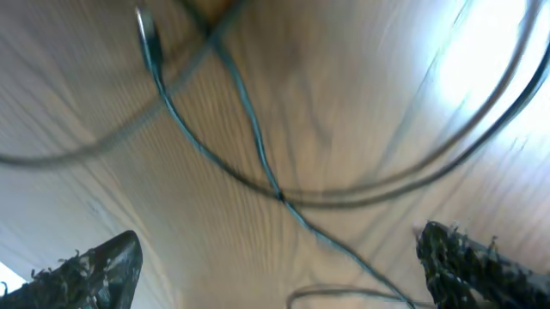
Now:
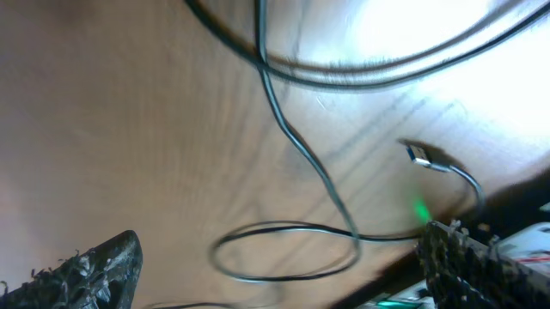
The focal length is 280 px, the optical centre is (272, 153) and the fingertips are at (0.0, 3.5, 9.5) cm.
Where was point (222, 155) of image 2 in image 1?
[273, 241]
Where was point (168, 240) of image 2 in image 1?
[254, 294]
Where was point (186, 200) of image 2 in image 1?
[258, 268]
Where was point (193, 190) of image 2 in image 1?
[263, 263]
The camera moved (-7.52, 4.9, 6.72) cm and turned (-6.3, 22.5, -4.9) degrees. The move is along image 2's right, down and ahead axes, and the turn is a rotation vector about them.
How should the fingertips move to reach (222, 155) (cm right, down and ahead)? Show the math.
Match in image 1: (273, 241)
Lens distortion: small
With the camera's turn undone = (273, 241) rotated by (6.3, -22.5, 4.9) degrees = (152, 209)
Shift in x = 152 − 222 = -70 px
Pixels from centre = 152 − 272 = -120 px
Depth = (focal length × move right − pixels from centre × move ahead) / shift = (280 × (-7.52) − (-120) × 6.72) / (-70) = (-2105.6 − (-806.4)) / (-70) = -1299.2 / (-70) = 18.6 cm
Right of the camera = (x − centre x) × depth / focal length = (222 − 272) × 18.6 / 280 = -3.3 cm
Down from the camera = (y − centre y) × depth / focal length = (155 − 153) × 18.6 / 280 = 0.1 cm
Offset = (right, down, depth) − fingertips = (-3.3, 0.1, 18.6) − (0.0, 3.5, 9.5) = (-3.3, -3.4, 9.1) cm
Between the fingers? no
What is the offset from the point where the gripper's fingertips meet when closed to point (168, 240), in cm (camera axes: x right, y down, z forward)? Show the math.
Match in image 1: (254, 294)
Lens distortion: small
With the camera's turn undone = (254, 294) rotated by (6.3, -22.5, 4.9) degrees = (126, 264)
Shift in x = 126 − 168 = -42 px
Pixels from centre = 126 − 272 = -146 px
Depth = (focal length × move right − pixels from centre × move ahead) / shift = (280 × (-7.52) − (-146) × 6.72) / (-42) = (-2105.6 − (-981.12)) / (-42) = -1124.48 / (-42) = 26.8 cm
Right of the camera = (x − centre x) × depth / focal length = (168 − 272) × 26.8 / 280 = -10.0 cm
Down from the camera = (y − centre y) × depth / focal length = (240 − 153) × 26.8 / 280 = 8.3 cm
Offset = (right, down, depth) − fingertips = (-10.0, 8.3, 26.8) − (0.0, 3.5, 9.5) = (-10.0, 4.8, 17.3) cm
Between the fingers? no
